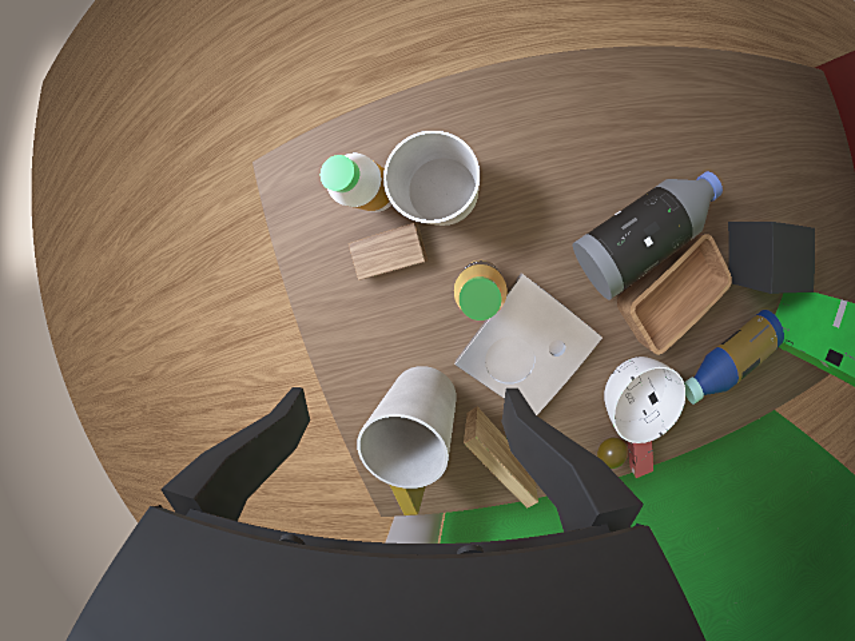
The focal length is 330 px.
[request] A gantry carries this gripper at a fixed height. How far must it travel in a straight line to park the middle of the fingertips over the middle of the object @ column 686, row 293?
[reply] roughly 25 cm
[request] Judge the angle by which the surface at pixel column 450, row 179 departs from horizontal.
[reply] roughly 0°
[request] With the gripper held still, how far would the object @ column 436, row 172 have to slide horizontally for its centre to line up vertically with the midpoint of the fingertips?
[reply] roughly 11 cm
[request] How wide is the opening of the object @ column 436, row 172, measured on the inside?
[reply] roughly 7 cm
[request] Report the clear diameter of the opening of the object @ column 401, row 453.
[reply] roughly 8 cm
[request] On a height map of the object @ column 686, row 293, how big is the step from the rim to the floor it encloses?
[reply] roughly 3 cm
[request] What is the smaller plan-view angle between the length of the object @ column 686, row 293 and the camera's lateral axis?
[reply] roughly 42°
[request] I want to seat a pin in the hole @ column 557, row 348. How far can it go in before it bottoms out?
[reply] roughly 1 cm
